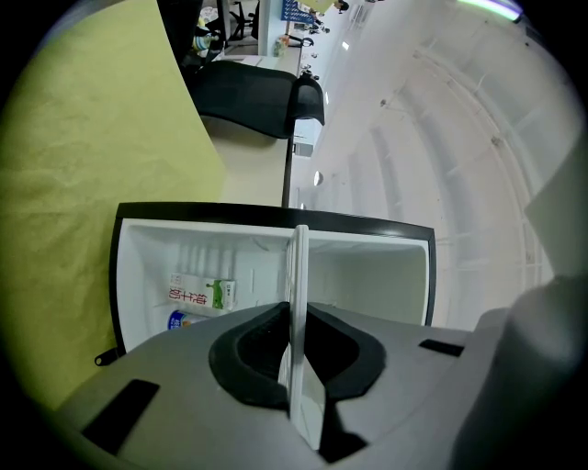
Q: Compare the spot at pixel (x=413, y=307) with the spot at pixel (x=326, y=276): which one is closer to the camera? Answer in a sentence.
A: For the spot at pixel (x=413, y=307) versus the spot at pixel (x=326, y=276), closer to the camera is the spot at pixel (x=413, y=307).
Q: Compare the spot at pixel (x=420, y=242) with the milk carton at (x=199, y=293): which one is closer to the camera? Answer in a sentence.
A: For the spot at pixel (x=420, y=242) versus the milk carton at (x=199, y=293), closer to the camera is the spot at pixel (x=420, y=242).
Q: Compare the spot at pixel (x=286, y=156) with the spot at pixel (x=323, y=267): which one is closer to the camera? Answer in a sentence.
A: For the spot at pixel (x=286, y=156) versus the spot at pixel (x=323, y=267), closer to the camera is the spot at pixel (x=323, y=267).
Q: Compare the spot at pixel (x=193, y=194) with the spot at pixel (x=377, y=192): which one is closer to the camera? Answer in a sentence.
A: For the spot at pixel (x=193, y=194) versus the spot at pixel (x=377, y=192), closer to the camera is the spot at pixel (x=193, y=194).
